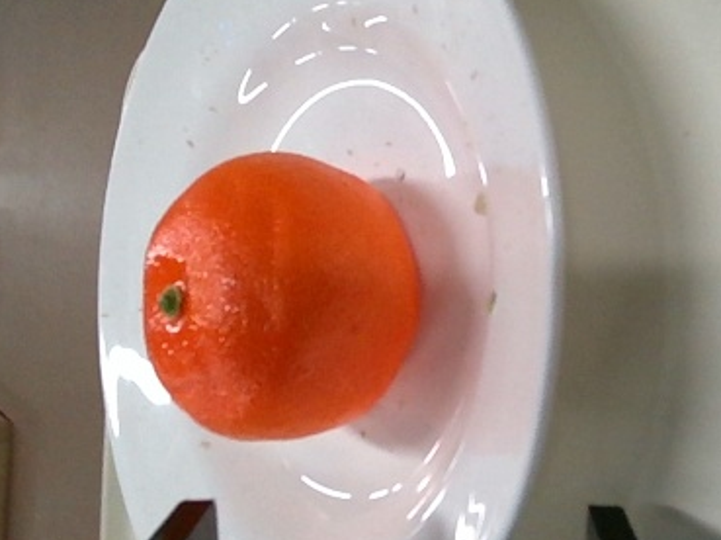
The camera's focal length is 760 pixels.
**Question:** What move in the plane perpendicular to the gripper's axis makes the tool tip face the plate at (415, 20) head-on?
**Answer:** 0.1 centimeters to the right; 11.4 centimeters up.

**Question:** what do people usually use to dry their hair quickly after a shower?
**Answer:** a hair dryer

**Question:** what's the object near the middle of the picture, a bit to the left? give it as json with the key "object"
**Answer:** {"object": "orange"}

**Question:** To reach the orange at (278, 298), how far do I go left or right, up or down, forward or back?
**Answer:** 2.7 centimeters to the left; 5.1 centimeters up; 0.2 centimeters forward.

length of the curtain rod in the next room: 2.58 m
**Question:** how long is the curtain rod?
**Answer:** the curtain rod is 2.58 m long.

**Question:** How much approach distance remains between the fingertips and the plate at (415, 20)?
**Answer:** 3.4 centimeters.

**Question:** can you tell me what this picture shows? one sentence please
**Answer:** a close-up of a bright orange citrus fruit with a small green stem end, sitting on a shiny white dish with a few crumbs on it.

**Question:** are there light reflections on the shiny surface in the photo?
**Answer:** yes, several

